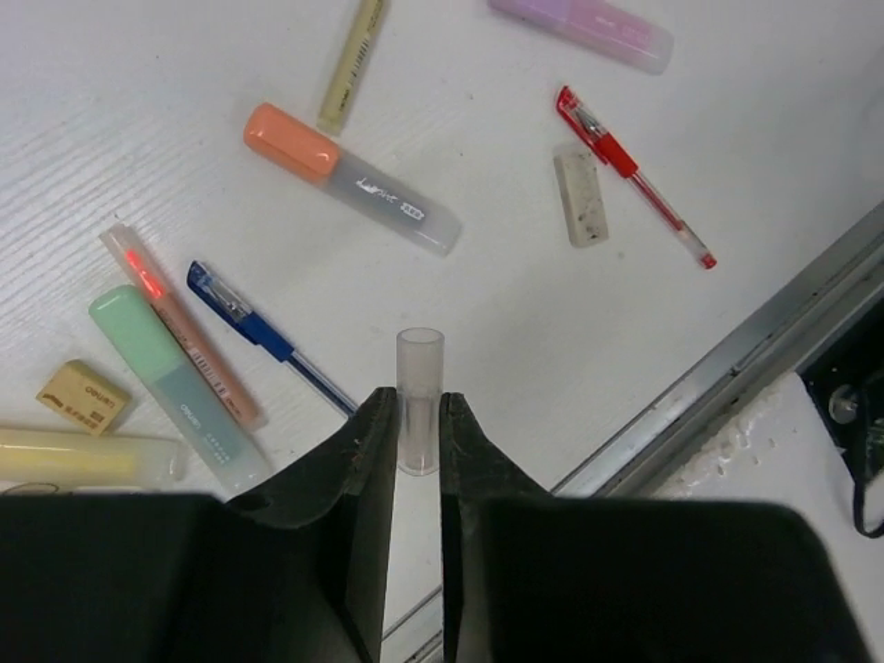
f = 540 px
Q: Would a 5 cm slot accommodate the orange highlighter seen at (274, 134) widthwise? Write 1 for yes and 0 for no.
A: 1
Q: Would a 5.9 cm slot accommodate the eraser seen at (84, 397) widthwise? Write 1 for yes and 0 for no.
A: 1
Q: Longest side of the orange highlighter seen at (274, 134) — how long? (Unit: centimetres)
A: Approximately 12.0 cm.
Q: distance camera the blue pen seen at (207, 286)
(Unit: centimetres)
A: It's 26.6 cm away.
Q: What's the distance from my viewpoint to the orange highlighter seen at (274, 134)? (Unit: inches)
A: It's roughly 10.2 in from the lens.
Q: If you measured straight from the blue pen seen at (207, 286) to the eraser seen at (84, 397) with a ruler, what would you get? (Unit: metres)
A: It's about 0.076 m.
